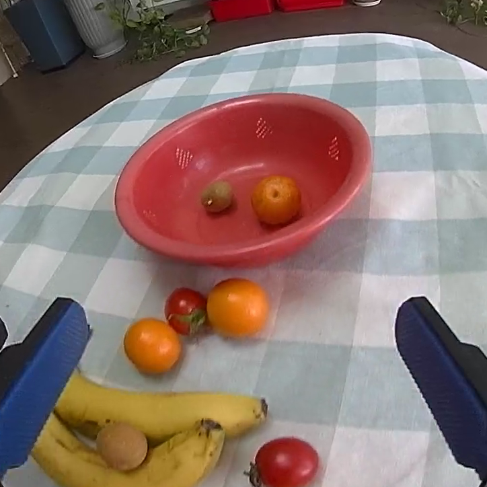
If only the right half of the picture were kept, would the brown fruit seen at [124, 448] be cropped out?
Yes.
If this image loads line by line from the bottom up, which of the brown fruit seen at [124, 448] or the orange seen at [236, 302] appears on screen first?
The brown fruit.
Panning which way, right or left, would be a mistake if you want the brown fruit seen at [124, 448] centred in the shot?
Right.
